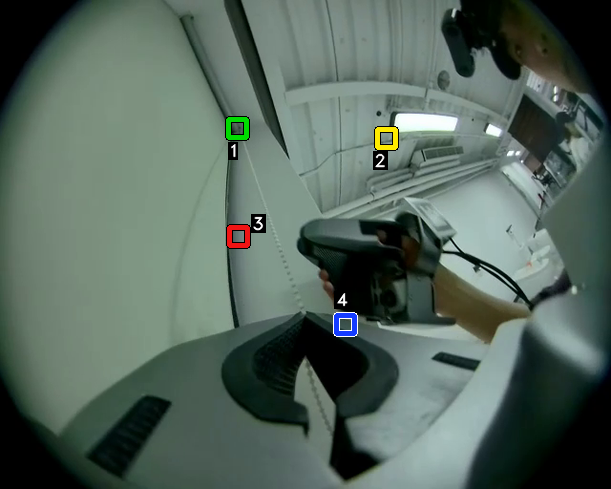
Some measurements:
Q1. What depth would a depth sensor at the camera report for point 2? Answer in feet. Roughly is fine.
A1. 5 ft.

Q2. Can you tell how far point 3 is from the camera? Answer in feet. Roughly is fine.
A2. 1 ft.

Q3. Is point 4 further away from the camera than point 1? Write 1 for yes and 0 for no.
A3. 0

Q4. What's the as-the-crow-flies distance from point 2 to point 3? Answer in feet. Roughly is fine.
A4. 7 ft.

